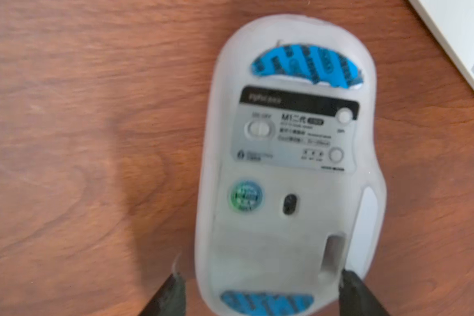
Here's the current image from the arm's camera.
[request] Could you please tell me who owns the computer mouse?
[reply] I can't tell from the photo.
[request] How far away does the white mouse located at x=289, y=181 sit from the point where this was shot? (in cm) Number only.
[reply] 9.5
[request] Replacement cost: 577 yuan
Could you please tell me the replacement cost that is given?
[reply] The replacement cost given is 577 yuan.
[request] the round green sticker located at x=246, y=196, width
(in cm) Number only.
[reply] 1.1
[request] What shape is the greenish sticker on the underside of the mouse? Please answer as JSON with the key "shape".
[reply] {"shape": "round"}
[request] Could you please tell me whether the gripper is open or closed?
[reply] It is open.
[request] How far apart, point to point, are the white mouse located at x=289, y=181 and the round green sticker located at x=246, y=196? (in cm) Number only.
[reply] 1.5
